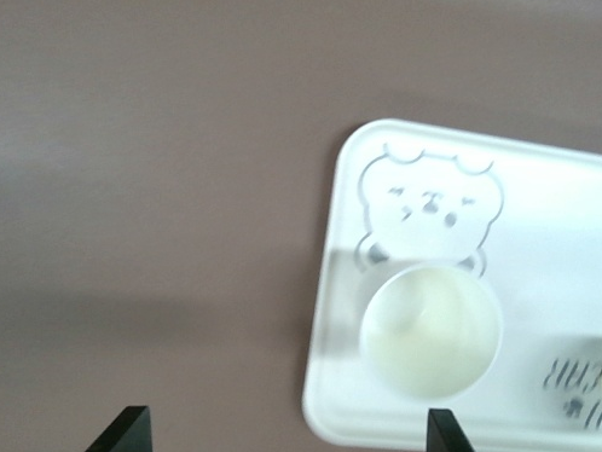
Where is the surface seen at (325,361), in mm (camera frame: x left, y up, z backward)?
(-17, -93, -313)

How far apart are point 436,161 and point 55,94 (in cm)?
24.6

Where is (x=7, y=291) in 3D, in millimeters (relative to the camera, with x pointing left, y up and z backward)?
(188, -42, -303)

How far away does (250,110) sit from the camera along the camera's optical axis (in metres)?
0.307

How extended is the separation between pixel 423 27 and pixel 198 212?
191mm

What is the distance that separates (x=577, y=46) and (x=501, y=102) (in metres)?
0.066

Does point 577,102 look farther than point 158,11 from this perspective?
Yes

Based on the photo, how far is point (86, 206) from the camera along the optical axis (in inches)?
11.94

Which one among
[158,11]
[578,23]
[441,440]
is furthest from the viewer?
[578,23]

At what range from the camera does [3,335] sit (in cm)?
30.4

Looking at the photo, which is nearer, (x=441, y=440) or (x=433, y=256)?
(x=441, y=440)

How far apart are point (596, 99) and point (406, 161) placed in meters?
0.145

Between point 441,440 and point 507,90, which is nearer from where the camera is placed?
point 441,440

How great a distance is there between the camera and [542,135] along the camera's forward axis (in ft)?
1.058

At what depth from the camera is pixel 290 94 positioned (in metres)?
0.309

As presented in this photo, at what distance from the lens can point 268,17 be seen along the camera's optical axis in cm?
30.5

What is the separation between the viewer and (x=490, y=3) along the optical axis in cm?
31.5

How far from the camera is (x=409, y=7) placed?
0.311 meters

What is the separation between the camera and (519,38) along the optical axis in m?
0.318

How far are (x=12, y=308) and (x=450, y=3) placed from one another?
13.68 inches

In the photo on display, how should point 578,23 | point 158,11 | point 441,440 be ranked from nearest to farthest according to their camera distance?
point 441,440 → point 158,11 → point 578,23

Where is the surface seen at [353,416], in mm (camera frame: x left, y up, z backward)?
(-36, -132, -315)

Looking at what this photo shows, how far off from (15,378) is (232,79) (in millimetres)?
241
